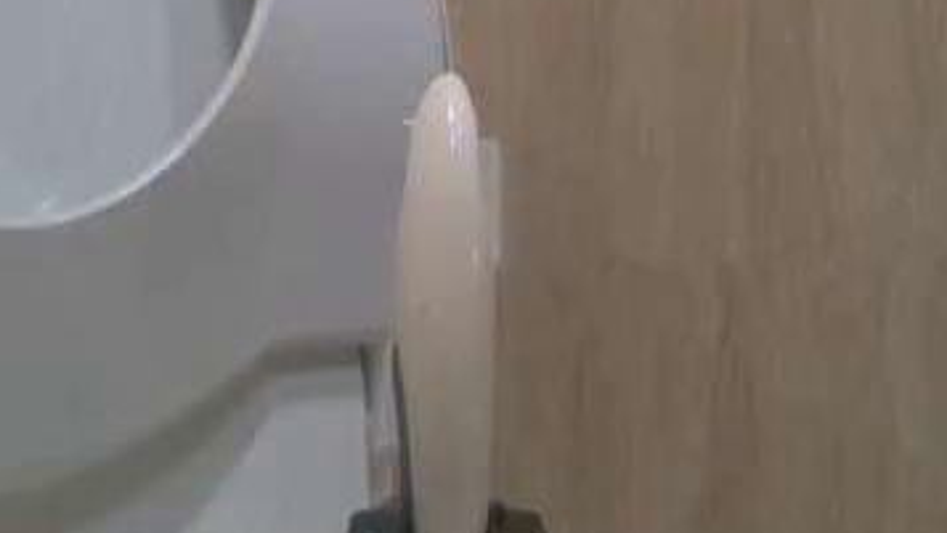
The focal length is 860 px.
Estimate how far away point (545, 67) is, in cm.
73.2
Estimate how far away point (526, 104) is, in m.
0.746
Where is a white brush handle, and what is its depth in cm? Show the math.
Position in the image: (446, 261)
Edge pixels: (399, 354), (492, 354)
Apparent size = 492 - 399 = 93 px
Real size ≈ 1.8 cm
Depth = focal length · real size / apparent size = 860 · 1.8 / 93 = 16.6 cm
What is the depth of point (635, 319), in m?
0.659
